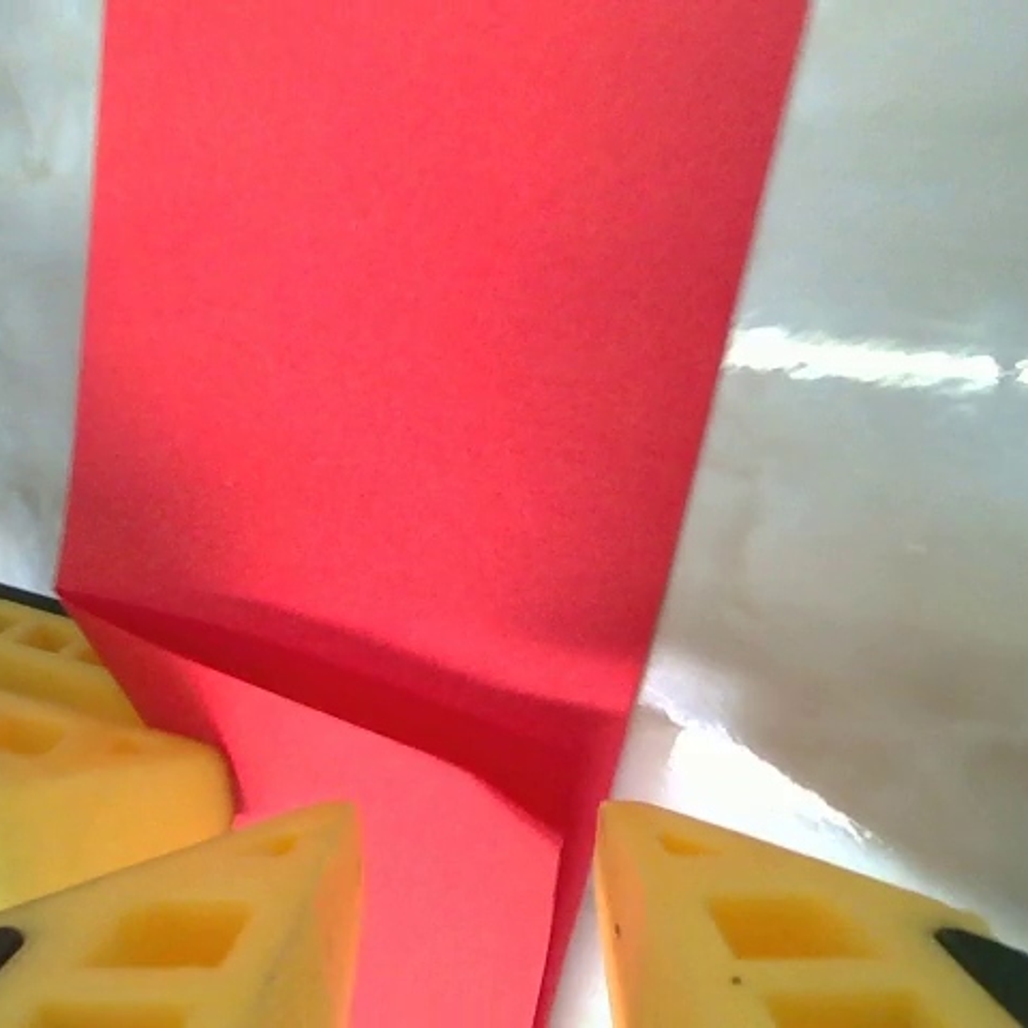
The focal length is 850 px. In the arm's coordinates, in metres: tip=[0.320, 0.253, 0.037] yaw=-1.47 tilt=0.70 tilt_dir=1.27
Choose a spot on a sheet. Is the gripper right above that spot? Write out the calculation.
Sheet: pixel (412, 322)
Where the gripper would land: (597, 756)
Offset right in the picture: about -0.029 m
Offset up in the picture: about 0.057 m
Picture right, in the arm's axes = (cos(yaw), sin(yaw)) = (cos(-1.47), sin(-1.47)) = (0.101, -0.995)
Picture up, in the arm's axes = (-sin(yaw), cos(yaw)) = (0.995, 0.101)
Move = offset right * picture right + offset up * picture up = -0.029 * (0.101, -0.995) + 0.057 * (0.995, 0.101) = (0.054, 0.035) m
Target = tip + move = (0.320, 0.253) + (0.054, 0.035) = (0.374, 0.288) m
Length of the move = sqrt(0.054^2 + 0.035^2) = 0.064 m
Lined up (within 0.02 m)? 0.064 >= 0.02, so no
